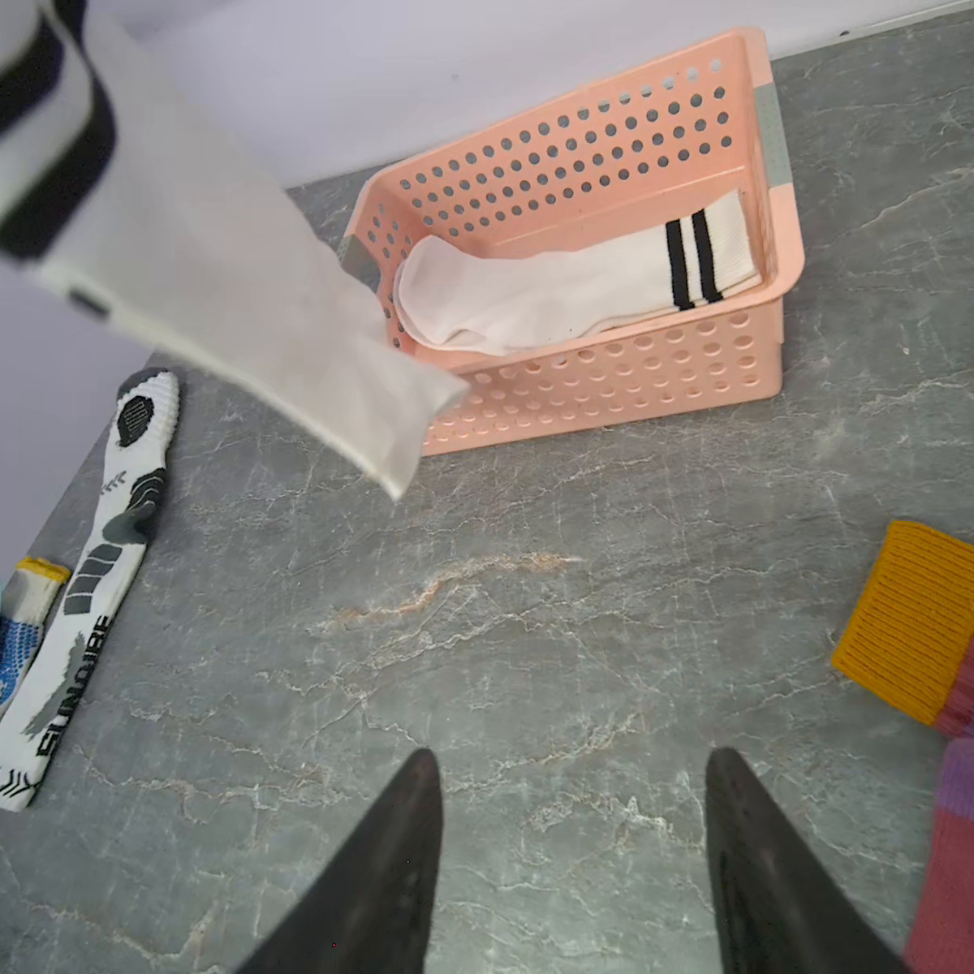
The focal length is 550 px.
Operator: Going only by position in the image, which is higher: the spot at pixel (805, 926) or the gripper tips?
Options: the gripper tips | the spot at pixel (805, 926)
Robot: the gripper tips
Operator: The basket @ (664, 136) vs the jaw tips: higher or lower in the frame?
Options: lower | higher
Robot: higher
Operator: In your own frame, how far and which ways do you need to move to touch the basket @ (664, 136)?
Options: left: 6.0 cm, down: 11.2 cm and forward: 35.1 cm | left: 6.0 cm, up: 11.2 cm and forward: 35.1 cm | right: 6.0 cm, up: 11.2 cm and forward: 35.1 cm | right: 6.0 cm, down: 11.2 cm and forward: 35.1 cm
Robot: right: 6.0 cm, up: 11.2 cm and forward: 35.1 cm
